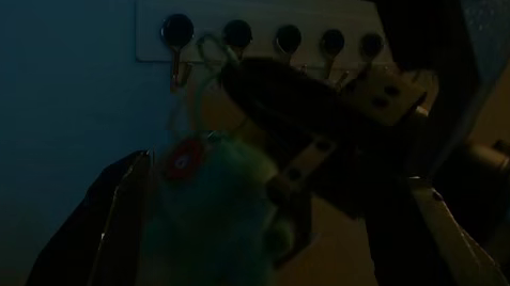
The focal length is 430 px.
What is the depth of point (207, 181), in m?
0.21
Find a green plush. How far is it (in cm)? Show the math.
Position in the image: (217, 235)
Edge pixels: (207, 139), (222, 284)
Span in the image = √((222 - 207)² + (284 - 139)²) = 146 px
Actual span ≈ 7.4 cm
Distance from the camera = focal length × actual span / span in the image = 430 × 7.4 / 146 = 21.8 cm
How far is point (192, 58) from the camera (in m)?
0.27
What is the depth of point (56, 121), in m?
0.22
